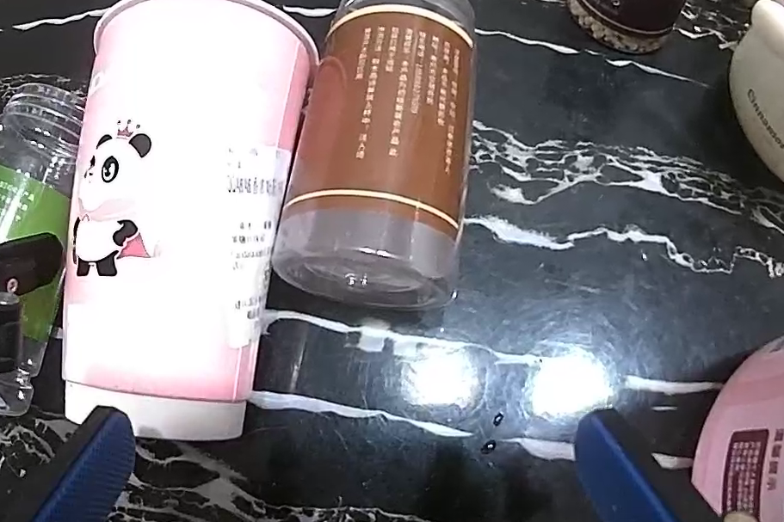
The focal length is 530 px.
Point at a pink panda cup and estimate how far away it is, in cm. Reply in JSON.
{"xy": [201, 73], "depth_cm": 15.0}
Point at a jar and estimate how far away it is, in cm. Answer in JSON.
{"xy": [379, 186], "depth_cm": 14.9}
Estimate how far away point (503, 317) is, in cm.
19.4
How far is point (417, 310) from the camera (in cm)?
19.7
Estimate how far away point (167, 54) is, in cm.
14.8
